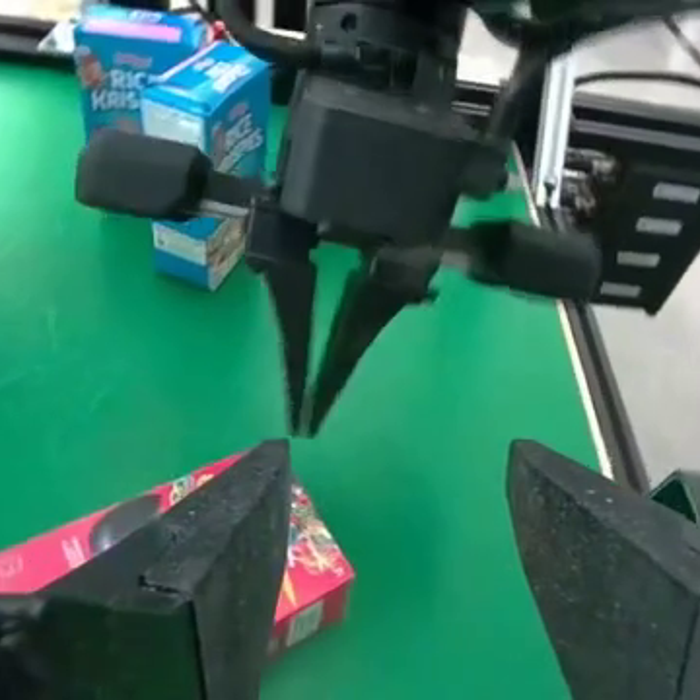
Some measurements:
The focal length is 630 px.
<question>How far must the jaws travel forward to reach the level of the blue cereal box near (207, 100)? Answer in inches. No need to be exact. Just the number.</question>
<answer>10</answer>
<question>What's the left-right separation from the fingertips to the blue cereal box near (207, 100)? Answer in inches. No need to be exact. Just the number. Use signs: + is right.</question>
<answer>-3</answer>
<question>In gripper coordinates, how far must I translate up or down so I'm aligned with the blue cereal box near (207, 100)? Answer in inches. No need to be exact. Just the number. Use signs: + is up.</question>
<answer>3</answer>
